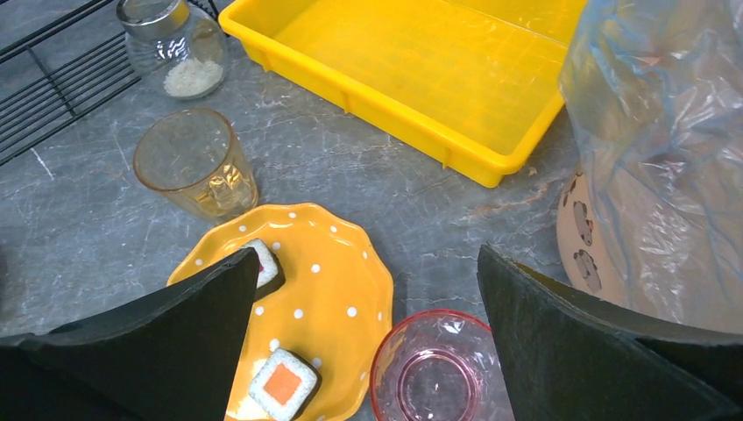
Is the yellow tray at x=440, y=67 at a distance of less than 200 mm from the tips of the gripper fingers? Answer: Nope
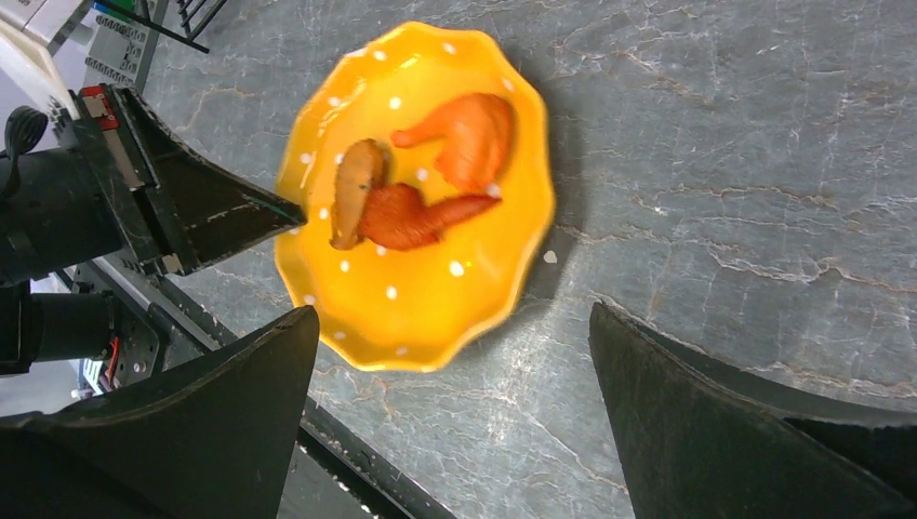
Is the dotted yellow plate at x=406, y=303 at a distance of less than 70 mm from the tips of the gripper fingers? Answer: Nope
